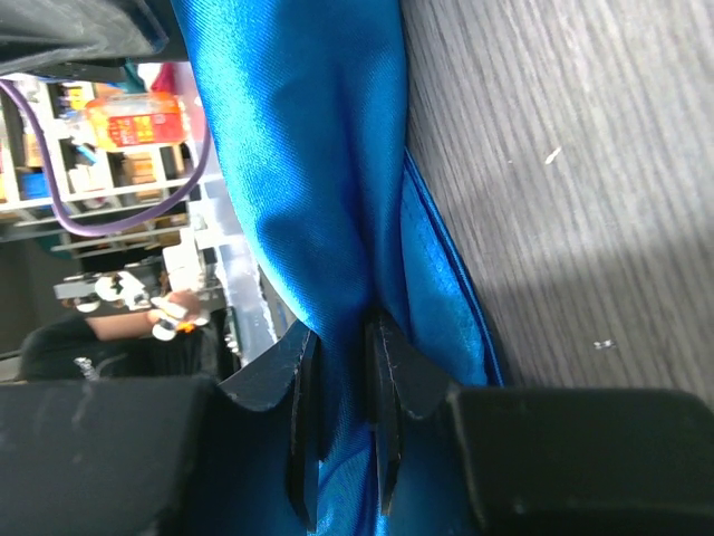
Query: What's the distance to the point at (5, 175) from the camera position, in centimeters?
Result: Depth: 317.8 centimeters.
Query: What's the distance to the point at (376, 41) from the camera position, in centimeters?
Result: Depth: 10.7 centimeters.
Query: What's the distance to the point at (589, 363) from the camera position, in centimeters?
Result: Depth: 8.0 centimeters.
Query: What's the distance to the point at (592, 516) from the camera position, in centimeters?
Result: Depth: 2.8 centimeters.
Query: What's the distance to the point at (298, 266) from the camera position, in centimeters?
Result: Depth: 11.4 centimeters.
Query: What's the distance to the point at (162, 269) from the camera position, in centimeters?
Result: Depth: 97.1 centimeters.
